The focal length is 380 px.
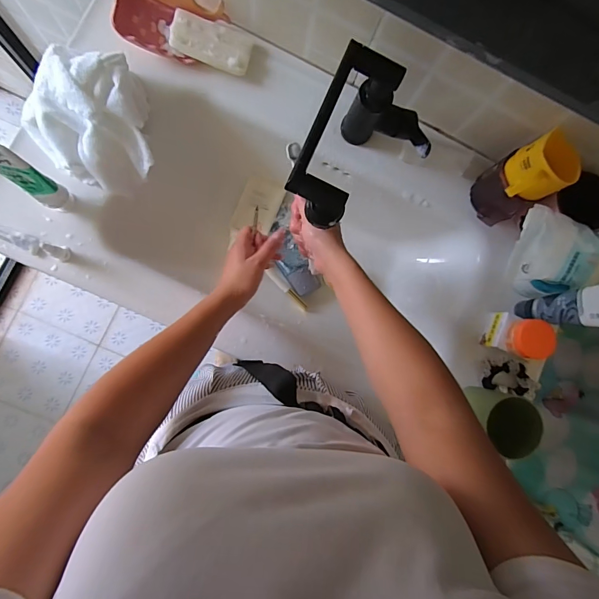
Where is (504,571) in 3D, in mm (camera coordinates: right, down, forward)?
(116, 154, 215)

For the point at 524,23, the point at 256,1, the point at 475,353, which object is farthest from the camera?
the point at 475,353

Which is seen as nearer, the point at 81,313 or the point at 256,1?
the point at 256,1

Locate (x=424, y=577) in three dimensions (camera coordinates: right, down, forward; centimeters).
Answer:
(6.0, 13.3, 18.1)

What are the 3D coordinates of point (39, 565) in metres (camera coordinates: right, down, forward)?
(-0.136, 0.139, 0.198)

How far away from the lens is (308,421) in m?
0.350

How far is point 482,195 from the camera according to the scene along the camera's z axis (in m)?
0.608

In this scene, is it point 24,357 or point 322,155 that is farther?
point 24,357

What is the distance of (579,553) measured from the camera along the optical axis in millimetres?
665

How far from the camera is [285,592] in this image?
16.8 cm

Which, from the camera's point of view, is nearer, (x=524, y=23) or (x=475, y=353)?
(x=524, y=23)

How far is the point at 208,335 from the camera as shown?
0.454 metres

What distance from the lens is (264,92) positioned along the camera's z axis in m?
0.635

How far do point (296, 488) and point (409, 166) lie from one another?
55.1 centimetres

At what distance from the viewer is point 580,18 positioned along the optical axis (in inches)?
14.22

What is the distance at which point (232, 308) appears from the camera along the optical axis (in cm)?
48.1

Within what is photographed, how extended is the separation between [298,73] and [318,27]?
9.2 cm

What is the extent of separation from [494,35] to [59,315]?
1.472 meters

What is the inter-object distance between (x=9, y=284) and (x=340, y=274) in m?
1.398

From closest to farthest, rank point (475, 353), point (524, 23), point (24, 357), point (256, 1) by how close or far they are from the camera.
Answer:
1. point (524, 23)
2. point (256, 1)
3. point (475, 353)
4. point (24, 357)

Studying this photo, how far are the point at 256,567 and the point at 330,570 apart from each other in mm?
36

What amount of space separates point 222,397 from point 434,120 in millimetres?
542

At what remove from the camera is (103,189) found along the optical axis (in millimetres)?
559
